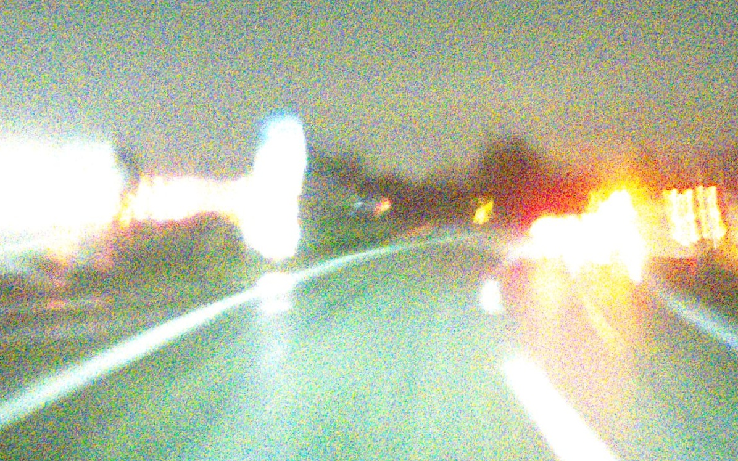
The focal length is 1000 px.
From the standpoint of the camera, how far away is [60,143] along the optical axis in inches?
2030

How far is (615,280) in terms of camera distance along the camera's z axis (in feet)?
79.2

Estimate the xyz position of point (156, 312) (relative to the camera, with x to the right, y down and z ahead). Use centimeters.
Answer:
(-291, 107, 1395)

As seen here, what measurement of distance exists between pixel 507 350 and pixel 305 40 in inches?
721

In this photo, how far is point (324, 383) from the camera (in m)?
8.88

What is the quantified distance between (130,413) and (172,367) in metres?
2.06

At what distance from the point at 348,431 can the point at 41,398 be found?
2.47m

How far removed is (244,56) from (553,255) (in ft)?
33.3

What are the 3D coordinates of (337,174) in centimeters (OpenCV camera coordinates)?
(-87, -153, 2835)

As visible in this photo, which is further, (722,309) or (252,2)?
(252,2)

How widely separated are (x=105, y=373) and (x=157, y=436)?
2.43 meters

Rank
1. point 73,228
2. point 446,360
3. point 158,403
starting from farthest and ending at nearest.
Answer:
1. point 73,228
2. point 446,360
3. point 158,403

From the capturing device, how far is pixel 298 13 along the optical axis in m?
27.9

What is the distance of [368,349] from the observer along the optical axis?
1101 centimetres

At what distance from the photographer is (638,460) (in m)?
6.30

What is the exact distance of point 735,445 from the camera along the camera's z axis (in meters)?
6.75

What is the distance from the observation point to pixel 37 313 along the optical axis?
1352 cm

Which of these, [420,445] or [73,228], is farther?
[73,228]

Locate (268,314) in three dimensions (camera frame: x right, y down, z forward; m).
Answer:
(-2.53, 2.03, 25.42)

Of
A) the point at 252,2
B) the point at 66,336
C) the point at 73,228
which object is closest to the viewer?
the point at 66,336

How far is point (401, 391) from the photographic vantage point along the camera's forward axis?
8.53 metres

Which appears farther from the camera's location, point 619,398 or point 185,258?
point 185,258

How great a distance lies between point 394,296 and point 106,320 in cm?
651
